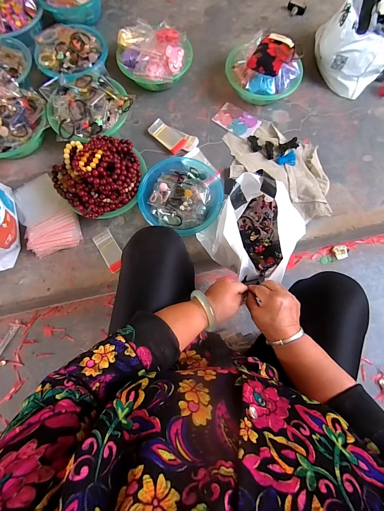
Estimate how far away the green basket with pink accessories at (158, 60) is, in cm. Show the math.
Edges: (115, 55), (192, 55)
Real size ≈ 25.1 cm
Apparent size = 192 − 115 = 77 px
Focal length ≈ 240 px
Distance from the camera = focal length × real size ÷ apparent size = 240 × 25.1 ÷ 77 = 78.2 cm
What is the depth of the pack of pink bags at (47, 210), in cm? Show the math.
Edges: (34, 178), (59, 251)
Real size ≈ 21.3 cm
Apparent size = √((59 − 34)² + (251 − 178)²) = 77 px
Distance from the camera = focal length × real size ÷ apparent size = 240 × 21.3 ÷ 77 = 66.4 cm
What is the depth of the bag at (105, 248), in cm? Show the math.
Edges: (98, 233), (119, 269)
Real size ≈ 11.8 cm
Apparent size = √((119 − 98)² + (269 − 233)²) = 42 px
Distance from the camera = focal length × real size ÷ apparent size = 240 × 11.8 ÷ 42 = 67.4 cm
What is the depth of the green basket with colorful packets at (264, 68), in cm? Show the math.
Edges: (225, 68), (303, 68)
Real size ≈ 24.6 cm
Apparent size = 303 − 225 = 78 px
Distance from the camera = focal length × real size ÷ apparent size = 240 × 24.6 ÷ 78 = 75.7 cm
